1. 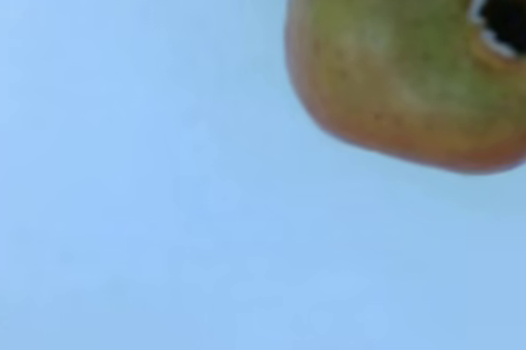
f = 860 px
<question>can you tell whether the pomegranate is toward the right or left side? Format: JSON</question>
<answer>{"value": "right"}</answer>
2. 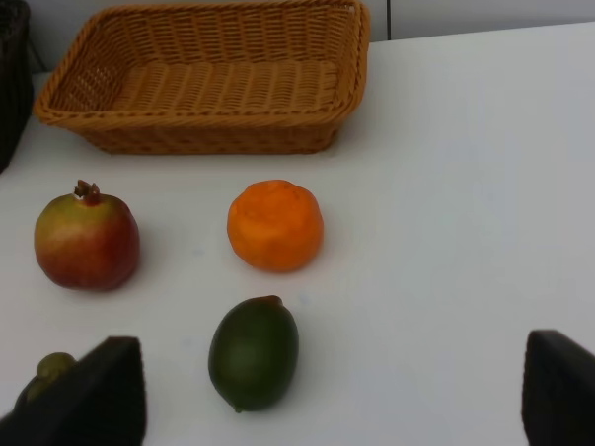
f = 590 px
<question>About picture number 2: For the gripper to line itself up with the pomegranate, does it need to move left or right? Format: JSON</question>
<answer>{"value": "left"}</answer>
